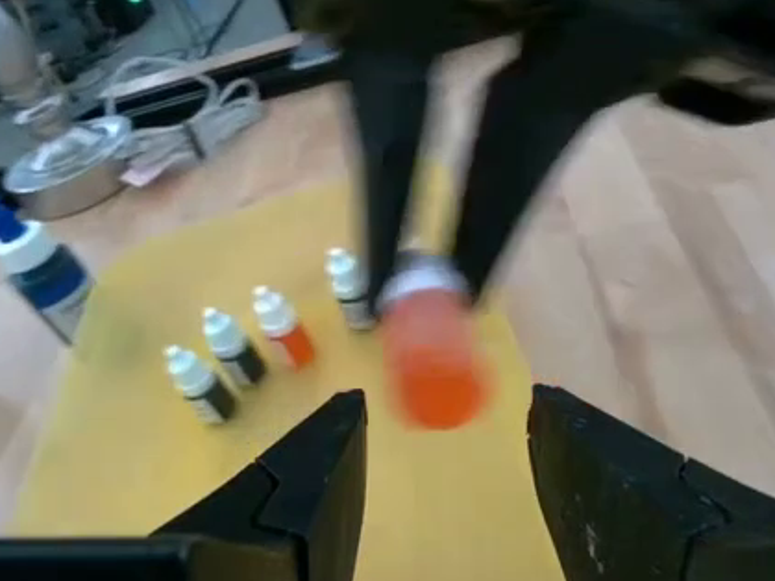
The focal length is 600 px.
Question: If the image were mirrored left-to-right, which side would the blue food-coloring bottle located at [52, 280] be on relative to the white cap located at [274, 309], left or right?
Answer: right

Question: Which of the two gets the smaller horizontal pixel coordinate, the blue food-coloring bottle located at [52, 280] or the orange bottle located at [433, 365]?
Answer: the blue food-coloring bottle

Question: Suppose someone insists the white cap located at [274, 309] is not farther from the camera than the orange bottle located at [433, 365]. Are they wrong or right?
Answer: wrong

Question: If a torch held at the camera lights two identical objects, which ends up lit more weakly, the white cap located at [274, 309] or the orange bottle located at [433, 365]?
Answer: the white cap

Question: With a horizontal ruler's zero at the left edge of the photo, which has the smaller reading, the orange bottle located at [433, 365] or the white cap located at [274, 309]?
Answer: the white cap

